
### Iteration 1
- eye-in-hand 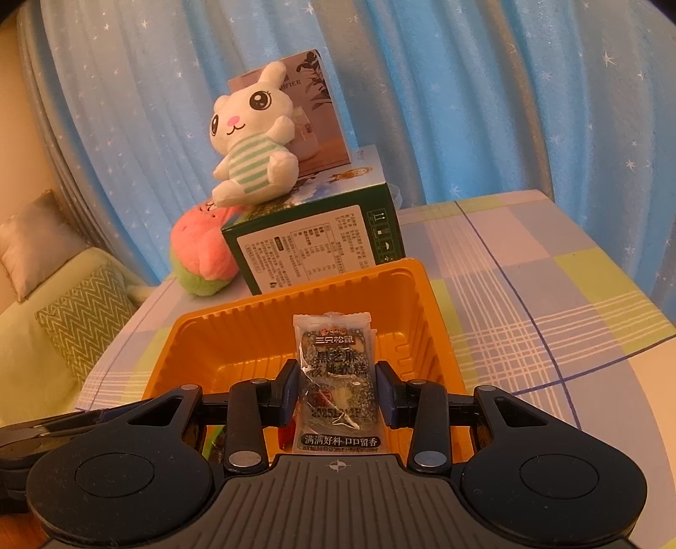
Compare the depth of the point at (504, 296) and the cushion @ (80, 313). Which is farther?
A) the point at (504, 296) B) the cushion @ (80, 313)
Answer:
B) the cushion @ (80, 313)
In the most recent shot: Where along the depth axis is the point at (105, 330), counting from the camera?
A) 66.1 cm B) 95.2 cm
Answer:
B) 95.2 cm

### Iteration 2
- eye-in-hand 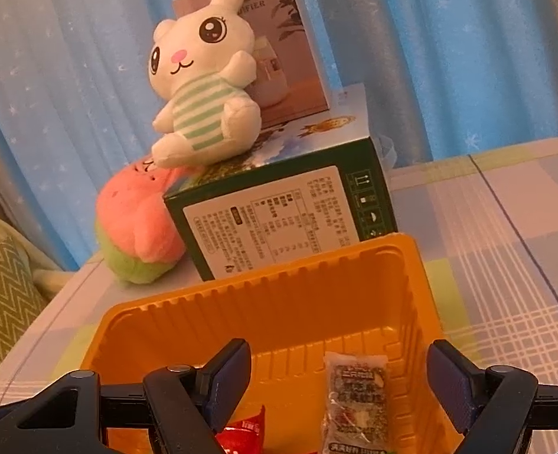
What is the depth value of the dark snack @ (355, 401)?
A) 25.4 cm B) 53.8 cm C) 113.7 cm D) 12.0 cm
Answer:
A) 25.4 cm
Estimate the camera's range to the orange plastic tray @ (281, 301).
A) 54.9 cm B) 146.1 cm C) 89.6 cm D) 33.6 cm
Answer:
D) 33.6 cm
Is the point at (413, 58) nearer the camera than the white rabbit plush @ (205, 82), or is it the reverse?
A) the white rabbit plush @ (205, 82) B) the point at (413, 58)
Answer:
A) the white rabbit plush @ (205, 82)

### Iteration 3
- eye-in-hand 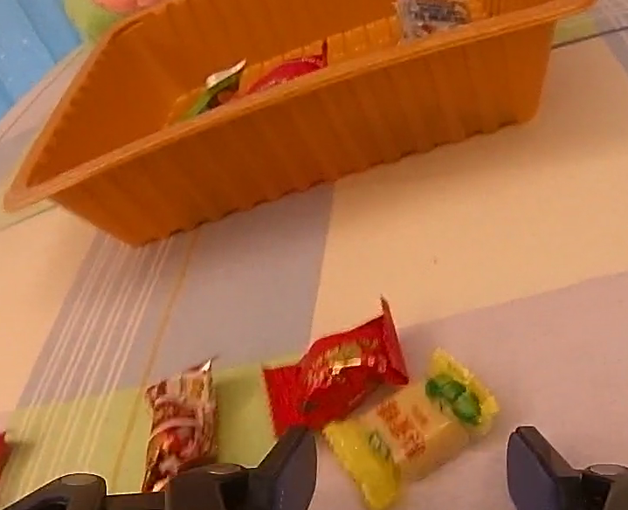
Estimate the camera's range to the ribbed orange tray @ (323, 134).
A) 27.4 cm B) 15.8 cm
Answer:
A) 27.4 cm
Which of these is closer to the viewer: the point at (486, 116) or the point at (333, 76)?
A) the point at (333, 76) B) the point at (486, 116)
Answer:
A) the point at (333, 76)
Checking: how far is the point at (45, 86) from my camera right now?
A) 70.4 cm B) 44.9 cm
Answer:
A) 70.4 cm
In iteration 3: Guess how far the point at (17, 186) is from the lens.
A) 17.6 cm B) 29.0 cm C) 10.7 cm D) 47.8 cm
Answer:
B) 29.0 cm
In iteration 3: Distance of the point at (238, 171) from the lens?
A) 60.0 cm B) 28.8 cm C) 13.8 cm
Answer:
B) 28.8 cm
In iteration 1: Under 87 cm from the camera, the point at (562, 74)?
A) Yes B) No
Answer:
A) Yes
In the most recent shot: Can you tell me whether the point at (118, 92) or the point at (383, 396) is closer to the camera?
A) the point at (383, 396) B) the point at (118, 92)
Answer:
A) the point at (383, 396)
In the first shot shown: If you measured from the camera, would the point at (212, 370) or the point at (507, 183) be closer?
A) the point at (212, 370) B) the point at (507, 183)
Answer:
A) the point at (212, 370)
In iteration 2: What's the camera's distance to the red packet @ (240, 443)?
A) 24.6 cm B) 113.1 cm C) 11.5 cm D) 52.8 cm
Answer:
A) 24.6 cm
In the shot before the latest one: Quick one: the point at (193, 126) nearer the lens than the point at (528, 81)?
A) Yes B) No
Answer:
A) Yes
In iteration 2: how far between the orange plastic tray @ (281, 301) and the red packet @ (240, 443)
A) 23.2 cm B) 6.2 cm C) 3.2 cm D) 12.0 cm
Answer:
D) 12.0 cm
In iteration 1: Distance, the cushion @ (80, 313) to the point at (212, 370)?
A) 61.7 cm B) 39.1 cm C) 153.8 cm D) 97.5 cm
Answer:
D) 97.5 cm
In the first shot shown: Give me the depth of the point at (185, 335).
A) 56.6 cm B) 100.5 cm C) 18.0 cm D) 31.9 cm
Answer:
D) 31.9 cm
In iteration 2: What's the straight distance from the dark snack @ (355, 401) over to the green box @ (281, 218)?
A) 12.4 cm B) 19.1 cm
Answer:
B) 19.1 cm
